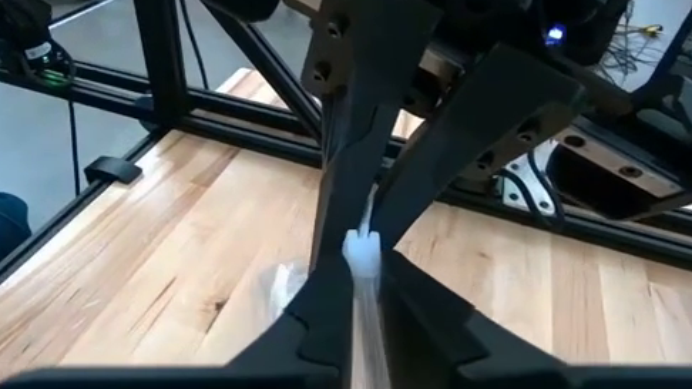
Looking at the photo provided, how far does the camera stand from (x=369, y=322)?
0.101 metres

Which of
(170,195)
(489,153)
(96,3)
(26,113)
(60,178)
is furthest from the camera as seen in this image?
(96,3)

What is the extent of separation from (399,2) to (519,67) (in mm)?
34

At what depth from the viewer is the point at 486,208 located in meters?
0.497

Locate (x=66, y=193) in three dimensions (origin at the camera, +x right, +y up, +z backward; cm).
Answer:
(-92.4, 0.5, -145.5)

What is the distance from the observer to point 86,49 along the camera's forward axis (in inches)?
85.45

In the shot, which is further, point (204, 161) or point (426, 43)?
point (204, 161)

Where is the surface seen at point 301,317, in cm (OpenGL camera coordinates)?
(-0.7, -1.9, -7.2)

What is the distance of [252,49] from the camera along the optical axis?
461 millimetres

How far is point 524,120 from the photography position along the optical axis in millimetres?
123

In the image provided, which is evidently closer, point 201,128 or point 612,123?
point 612,123

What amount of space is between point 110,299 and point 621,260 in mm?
476

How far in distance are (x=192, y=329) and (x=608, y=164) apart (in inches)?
12.38

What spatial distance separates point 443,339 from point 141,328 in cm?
34.9

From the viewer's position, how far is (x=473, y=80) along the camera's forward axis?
4.78 inches

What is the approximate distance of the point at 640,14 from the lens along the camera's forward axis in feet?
10.324

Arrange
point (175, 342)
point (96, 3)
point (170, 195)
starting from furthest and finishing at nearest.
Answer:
point (96, 3)
point (170, 195)
point (175, 342)

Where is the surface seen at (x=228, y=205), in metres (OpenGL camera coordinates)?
(-0.122, -0.012, -0.471)

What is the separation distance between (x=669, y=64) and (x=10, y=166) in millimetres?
2682

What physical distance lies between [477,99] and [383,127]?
2.6cm

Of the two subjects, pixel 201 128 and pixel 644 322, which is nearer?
pixel 644 322

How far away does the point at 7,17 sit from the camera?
0.519 m

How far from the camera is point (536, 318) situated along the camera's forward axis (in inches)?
15.95
